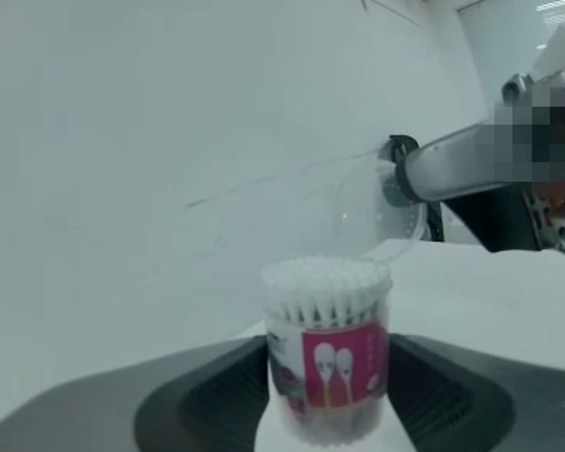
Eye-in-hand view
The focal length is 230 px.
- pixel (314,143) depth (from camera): 88 cm
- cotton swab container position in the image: (326,352)
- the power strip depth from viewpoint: Not visible
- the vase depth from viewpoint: Not in view
